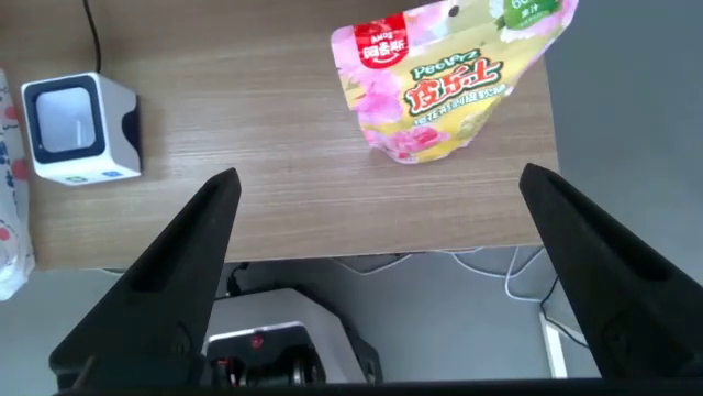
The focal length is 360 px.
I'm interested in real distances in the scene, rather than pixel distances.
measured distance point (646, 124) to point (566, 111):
0.26 m.
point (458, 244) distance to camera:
0.42 m.
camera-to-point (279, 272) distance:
1.24 m.
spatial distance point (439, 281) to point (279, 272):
0.55 m.
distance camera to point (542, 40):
0.27 m.
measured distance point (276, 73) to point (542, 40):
0.31 m.
